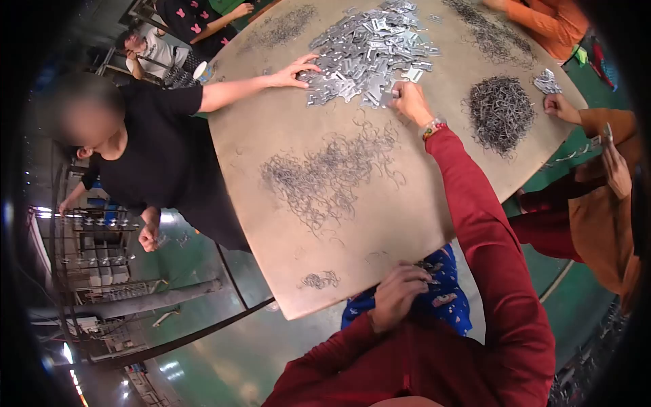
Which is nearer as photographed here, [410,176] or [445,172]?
[445,172]

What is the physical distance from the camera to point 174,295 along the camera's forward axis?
1.246 meters

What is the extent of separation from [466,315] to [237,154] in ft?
2.690

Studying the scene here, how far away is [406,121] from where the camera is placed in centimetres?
42.0

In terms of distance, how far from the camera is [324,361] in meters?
0.311

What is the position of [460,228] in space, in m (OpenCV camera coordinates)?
(0.207, 0.033, 0.282)

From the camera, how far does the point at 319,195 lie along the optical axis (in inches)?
19.21

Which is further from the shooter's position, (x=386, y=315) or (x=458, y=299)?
(x=458, y=299)

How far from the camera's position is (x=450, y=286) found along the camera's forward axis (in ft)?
1.627

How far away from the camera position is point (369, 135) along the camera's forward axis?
0.451 meters

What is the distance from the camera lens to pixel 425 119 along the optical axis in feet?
1.054

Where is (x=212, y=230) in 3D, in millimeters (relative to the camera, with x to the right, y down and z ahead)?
(-493, 95, 773)

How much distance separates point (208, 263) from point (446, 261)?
1.823 m

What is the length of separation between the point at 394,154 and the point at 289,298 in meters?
0.438

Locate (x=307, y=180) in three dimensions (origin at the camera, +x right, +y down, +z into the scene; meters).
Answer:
(-0.053, -0.065, 0.499)

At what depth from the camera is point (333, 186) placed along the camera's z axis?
47.6 centimetres

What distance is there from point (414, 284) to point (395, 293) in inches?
1.25

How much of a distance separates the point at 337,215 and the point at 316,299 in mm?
214

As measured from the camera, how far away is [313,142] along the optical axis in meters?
0.503

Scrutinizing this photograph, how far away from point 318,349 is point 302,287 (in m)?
0.173
